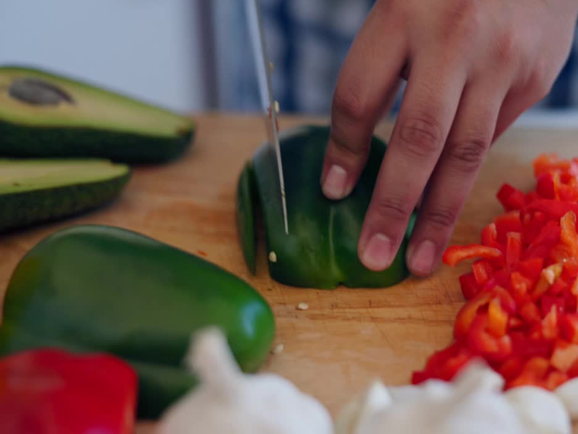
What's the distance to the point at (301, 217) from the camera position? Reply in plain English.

Looks like 42.1 centimetres.

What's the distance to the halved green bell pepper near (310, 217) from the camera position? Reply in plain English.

Looks like 42.0 centimetres.

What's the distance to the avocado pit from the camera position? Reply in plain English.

Looks like 51.3 centimetres.

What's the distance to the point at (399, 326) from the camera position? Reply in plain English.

Looks like 39.9 centimetres.

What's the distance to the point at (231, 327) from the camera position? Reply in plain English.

Looks like 35.2 centimetres.

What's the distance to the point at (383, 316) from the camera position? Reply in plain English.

Looks like 40.5 centimetres.

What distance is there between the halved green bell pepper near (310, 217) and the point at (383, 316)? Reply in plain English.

I get 5.4 centimetres.

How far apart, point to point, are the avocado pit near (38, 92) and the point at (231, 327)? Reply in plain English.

Somewhere around 23.1 centimetres.

